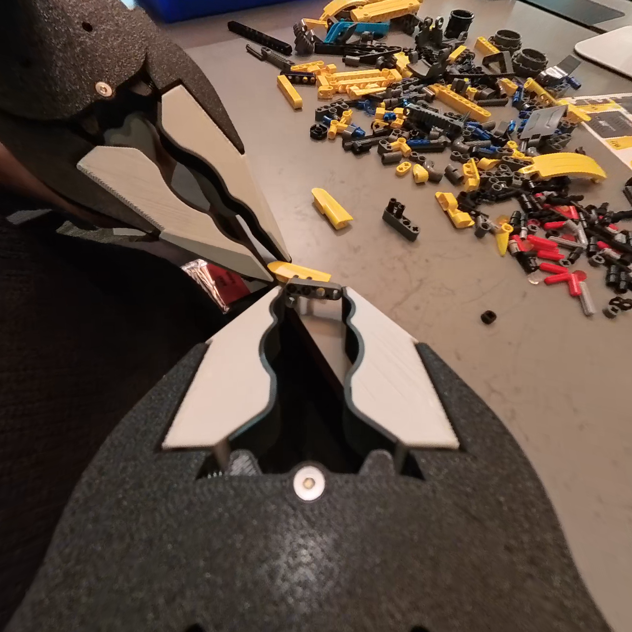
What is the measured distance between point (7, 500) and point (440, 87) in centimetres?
41.9

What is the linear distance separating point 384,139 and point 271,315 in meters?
0.21

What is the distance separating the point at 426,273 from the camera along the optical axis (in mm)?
176

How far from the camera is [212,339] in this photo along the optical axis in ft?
0.32

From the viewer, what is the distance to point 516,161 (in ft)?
0.72

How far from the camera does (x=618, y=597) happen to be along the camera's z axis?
105mm

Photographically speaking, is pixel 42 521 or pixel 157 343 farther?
pixel 157 343

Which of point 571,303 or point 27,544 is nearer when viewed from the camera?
point 27,544

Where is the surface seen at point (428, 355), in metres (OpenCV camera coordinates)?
(0.037, 0.013, 0.088)

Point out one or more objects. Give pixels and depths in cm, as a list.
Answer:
- short grey beam [314,289]: 14.5 cm

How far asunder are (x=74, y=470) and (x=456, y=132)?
0.34 metres

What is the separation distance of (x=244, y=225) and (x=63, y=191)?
95 millimetres

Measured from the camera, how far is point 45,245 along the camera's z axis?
0.16 m

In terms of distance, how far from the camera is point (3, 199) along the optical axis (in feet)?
0.53

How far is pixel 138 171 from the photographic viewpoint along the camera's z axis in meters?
0.12

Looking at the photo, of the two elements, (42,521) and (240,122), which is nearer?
(42,521)

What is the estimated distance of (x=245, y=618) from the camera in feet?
0.12

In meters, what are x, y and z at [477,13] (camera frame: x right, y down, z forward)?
(0.238, -0.446, 0.392)
